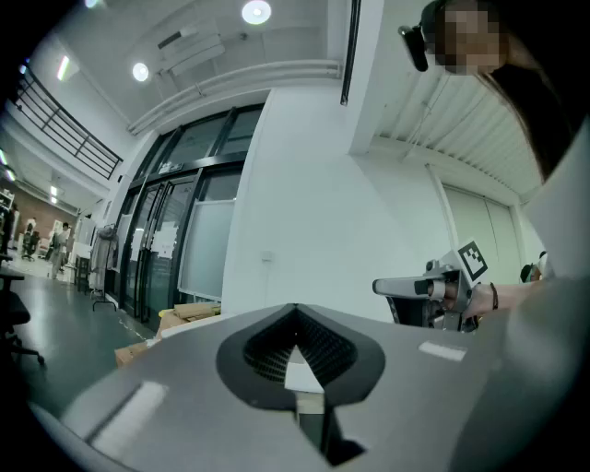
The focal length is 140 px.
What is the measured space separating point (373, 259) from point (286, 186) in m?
1.032

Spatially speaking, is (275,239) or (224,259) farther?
(224,259)

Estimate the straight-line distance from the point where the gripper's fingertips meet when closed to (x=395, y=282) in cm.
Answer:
13.7

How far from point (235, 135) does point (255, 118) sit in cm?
65.5

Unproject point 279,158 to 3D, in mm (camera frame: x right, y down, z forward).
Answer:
(-167, -860, 1436)

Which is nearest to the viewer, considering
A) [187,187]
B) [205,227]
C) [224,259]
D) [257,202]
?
[257,202]

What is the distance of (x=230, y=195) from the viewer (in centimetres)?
182.9

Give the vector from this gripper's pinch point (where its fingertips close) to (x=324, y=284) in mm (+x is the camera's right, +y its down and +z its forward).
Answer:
(226, 332, 919)

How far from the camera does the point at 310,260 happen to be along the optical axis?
1092 millimetres

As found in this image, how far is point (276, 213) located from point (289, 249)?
0.351 m

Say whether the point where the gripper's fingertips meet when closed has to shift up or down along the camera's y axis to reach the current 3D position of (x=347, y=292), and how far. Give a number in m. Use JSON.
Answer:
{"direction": "down", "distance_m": 0.397}

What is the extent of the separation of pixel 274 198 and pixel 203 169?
5.130 ft

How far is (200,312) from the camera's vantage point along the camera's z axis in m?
0.815

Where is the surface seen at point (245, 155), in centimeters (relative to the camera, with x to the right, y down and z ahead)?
(-72.2, -117.3, 182.6)

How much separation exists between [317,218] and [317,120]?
154.3 centimetres

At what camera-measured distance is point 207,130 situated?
252.9 centimetres

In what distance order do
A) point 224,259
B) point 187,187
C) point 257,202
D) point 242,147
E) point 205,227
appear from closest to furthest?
point 257,202 → point 224,259 → point 205,227 → point 187,187 → point 242,147

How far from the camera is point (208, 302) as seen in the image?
1402 millimetres

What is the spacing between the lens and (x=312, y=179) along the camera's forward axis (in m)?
1.314

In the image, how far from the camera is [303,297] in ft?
3.327

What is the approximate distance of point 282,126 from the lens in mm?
1623

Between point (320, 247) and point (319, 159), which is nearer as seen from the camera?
point (320, 247)

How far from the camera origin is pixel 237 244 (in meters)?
1.171

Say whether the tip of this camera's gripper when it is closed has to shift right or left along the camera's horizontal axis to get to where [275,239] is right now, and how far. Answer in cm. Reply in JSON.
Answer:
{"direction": "left", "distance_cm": 17.4}

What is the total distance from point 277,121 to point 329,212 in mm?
1633

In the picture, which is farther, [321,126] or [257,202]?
[321,126]

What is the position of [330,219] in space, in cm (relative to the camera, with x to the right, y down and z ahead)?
(30.9, -12.9, 117.6)
